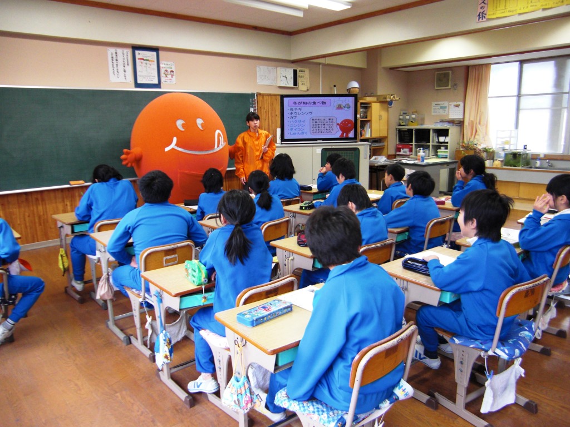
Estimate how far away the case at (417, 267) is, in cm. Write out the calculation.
Endpoints: (401, 261), (428, 269)
True size ≈ 14.7 cm
Size in pixels = √((428 - 401)² + (269 - 261)²) = 28 px
Focal length ≈ 460 px
Distance from the camera = focal length × true size / size in pixels = 460 × 14.7 / 28 = 241.5 cm
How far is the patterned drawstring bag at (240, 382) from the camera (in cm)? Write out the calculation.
Endpoints: (241, 343), (225, 406)
True size ≈ 25.3 cm
Size in pixels = √((241 - 225)² + (406 - 343)²) = 65 px
Distance from the camera = focal length × true size / size in pixels = 460 × 25.3 / 65 = 179.0 cm
